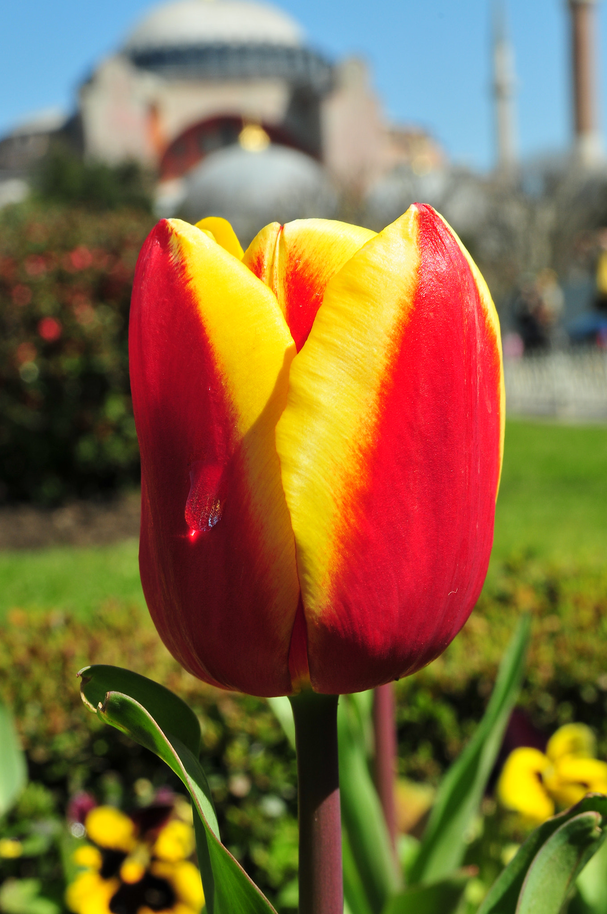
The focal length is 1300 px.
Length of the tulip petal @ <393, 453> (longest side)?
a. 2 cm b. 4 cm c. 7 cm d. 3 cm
c
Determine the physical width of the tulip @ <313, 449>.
5 cm.
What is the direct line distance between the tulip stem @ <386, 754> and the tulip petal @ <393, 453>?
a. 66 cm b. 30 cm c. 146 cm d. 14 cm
d
